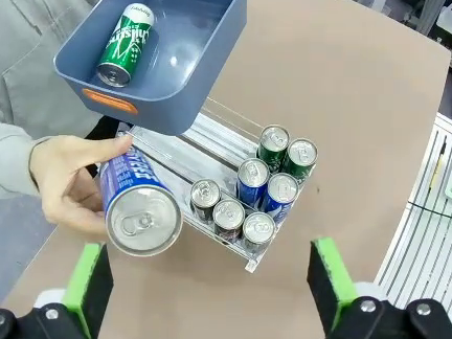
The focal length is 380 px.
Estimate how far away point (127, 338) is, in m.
0.615
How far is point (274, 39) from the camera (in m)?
0.925
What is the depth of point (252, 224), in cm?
58.7
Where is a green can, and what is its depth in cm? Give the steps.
Pixel: (127, 45)
Edges: (110, 37), (142, 51)
Size in the image = √((142 − 110)² + (51 − 37)²) = 35 px
Physical size ≈ 5.5 cm
Distance = focal length × physical size ÷ size in the image = 380 × 5.5 ÷ 35 = 59.7 cm
